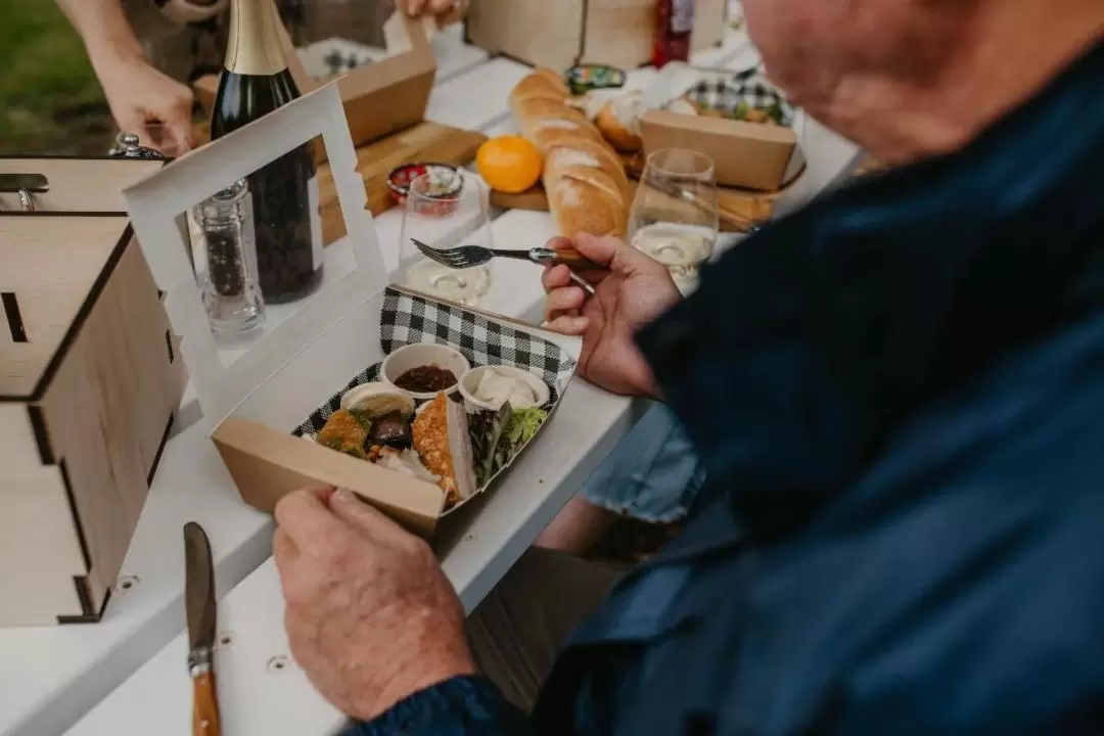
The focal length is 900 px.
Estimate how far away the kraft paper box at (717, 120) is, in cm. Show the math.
Edge pixels: (638, 131), (794, 132)
Actual span ~ 21.2 cm
Span in pixels = sqrt((794 - 638)**2 + (132 - 131)**2) = 156 px
Depth = focal length * actual span / span in pixels = 900 * 21.2 / 156 = 122.3 cm
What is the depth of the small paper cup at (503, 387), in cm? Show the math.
Edge pixels: (458, 388), (548, 388)
Actual span ~ 8.0 cm
Span in pixels = 548 - 458 = 90 px
Depth = focal length * actual span / span in pixels = 900 * 8.0 / 90 = 80.0 cm
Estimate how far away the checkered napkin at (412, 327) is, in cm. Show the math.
Edge pixels: (291, 432), (559, 400)
Actual span ~ 24.9 cm
Span in pixels = sqrt((559 - 291)**2 + (432 - 400)**2) = 270 px
Depth = focal length * actual span / span in pixels = 900 * 24.9 / 270 = 83.0 cm
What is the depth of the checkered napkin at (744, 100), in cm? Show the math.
Edge pixels: (684, 96), (791, 109)
Actual span ~ 16.9 cm
Span in pixels = sqrt((791 - 684)**2 + (109 - 96)**2) = 108 px
Depth = focal length * actual span / span in pixels = 900 * 16.9 / 108 = 140.8 cm
